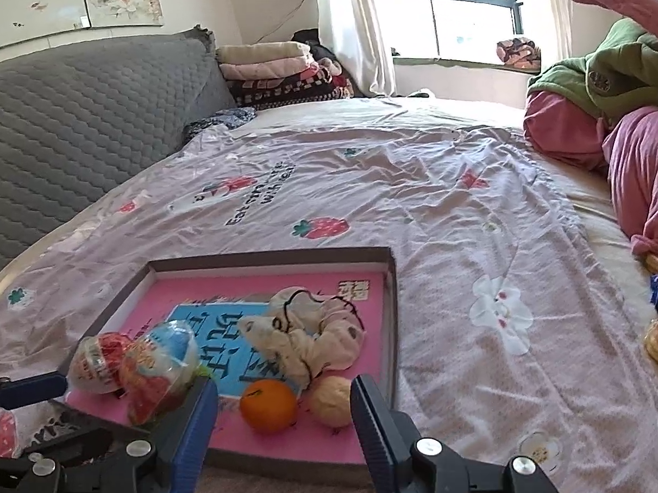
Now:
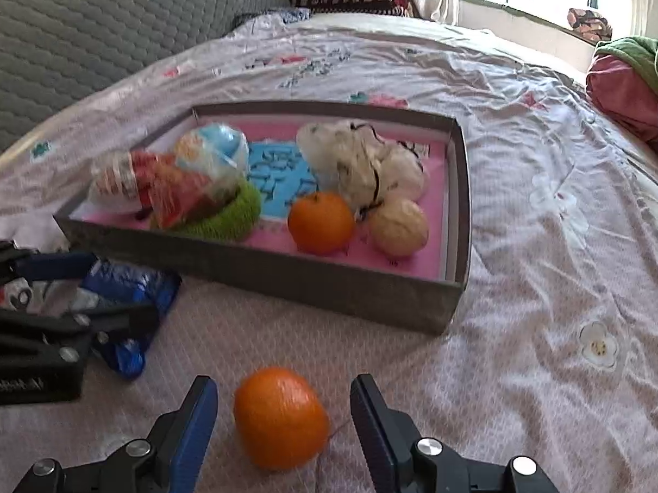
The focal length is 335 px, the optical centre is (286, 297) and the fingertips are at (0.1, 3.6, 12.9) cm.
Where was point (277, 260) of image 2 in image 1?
[235, 455]
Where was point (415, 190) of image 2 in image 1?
[347, 362]
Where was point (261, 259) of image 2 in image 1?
[222, 453]
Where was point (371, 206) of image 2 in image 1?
[308, 388]
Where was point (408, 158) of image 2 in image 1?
[338, 327]
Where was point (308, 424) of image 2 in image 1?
out of view
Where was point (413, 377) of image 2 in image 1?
out of view
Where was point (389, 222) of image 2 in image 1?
[323, 405]
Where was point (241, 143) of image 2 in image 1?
[190, 342]
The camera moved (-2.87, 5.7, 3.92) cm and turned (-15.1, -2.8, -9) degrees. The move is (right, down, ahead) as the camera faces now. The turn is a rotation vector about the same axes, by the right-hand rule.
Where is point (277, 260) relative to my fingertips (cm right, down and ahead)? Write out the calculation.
In image 1: (235, 455)
Lens distortion: too large to triangulate
Depth by eye: about 16.3 cm
Right of the camera = (x - centre x) * depth / focal length = (277 - 286) * 16.3 / 335 = -0.4 cm
Down from the camera = (y - centre y) * depth / focal length = (260 - 297) * 16.3 / 335 = -1.8 cm
Offset = (right, down, depth) - fingertips = (-0.4, -1.8, 16.3) - (0.1, 3.6, 12.9) = (-0.5, -5.4, 3.4) cm
Would the fingertips close on that exact spot? no
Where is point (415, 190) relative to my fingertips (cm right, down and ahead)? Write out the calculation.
In image 1: (347, 362)
Lens distortion: too large to triangulate
Depth by eye: about 18.7 cm
Right of the camera: about 7.9 cm
Down from the camera: about -6.6 cm
Offset = (right, down, depth) - fingertips = (7.9, -6.6, 18.7) - (0.1, 3.6, 12.9) = (7.8, -10.2, 5.8) cm
Would the fingertips close on that exact spot? no
